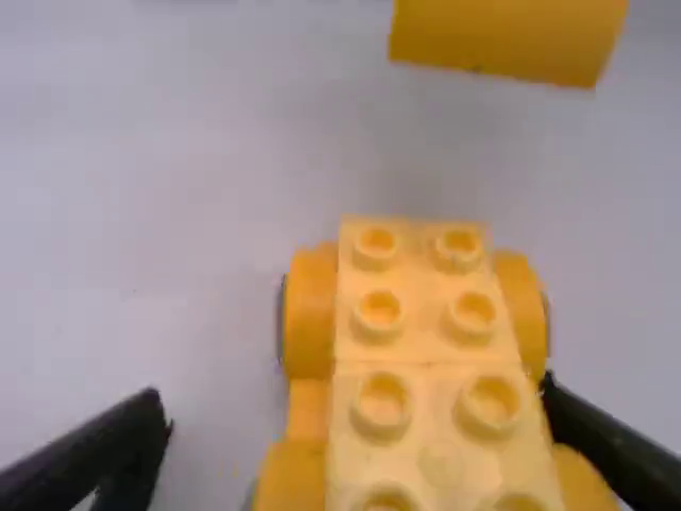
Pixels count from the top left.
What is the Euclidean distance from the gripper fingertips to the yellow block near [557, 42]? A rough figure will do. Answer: 3 in
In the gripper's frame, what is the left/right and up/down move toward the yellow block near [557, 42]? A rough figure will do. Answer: right by 1 in, up by 3 in
